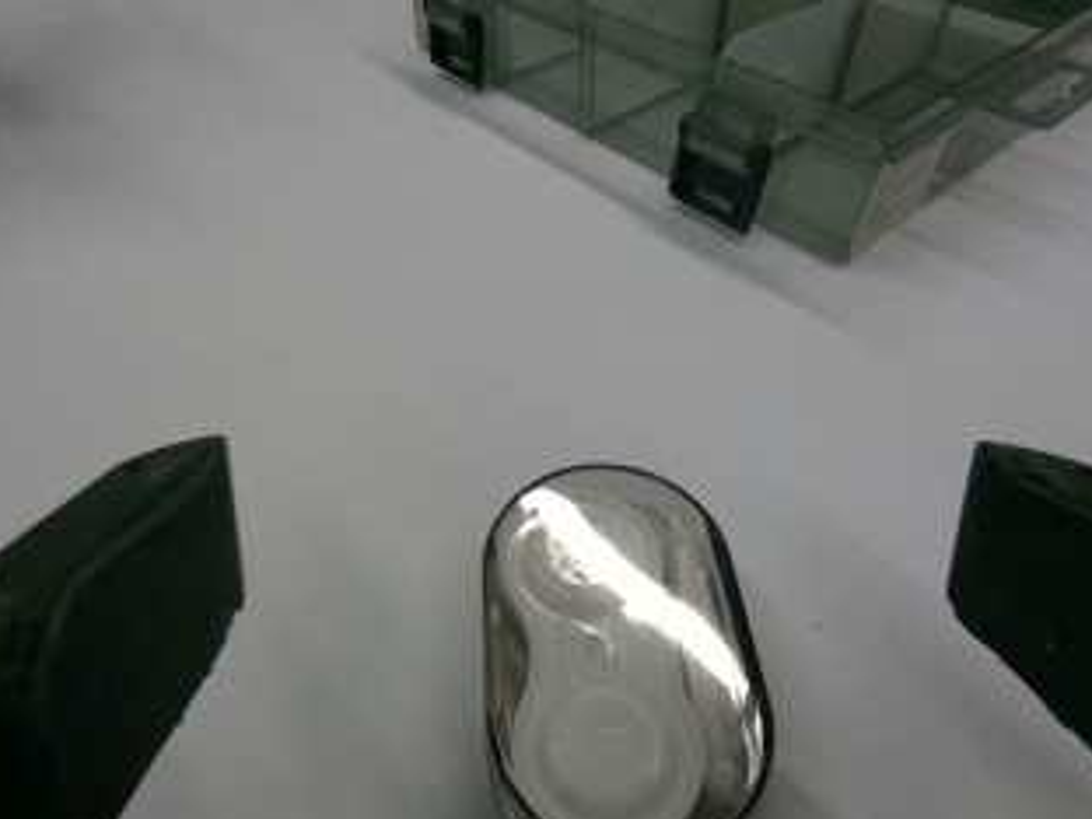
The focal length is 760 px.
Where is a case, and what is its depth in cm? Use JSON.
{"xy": [624, 663], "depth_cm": 11.0}
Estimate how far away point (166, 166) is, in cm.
24.2
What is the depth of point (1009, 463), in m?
0.083
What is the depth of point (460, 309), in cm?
19.2
